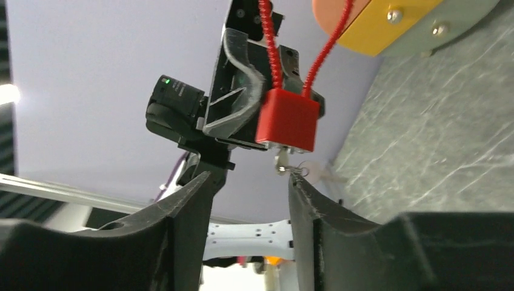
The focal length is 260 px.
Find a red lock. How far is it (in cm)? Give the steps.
Pixel: (290, 111)
Opposite edges: (260, 114), (316, 124)
Size in the image = sqrt((316 - 260)^2 + (124 - 114)^2) = 57 px
Actual size: about 3.4 cm
Depth = focal length * actual size / size in the image = 260 * 3.4 / 57 = 15.5 cm
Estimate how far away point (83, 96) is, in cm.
67.1
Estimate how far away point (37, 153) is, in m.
0.734
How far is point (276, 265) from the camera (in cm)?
95.8
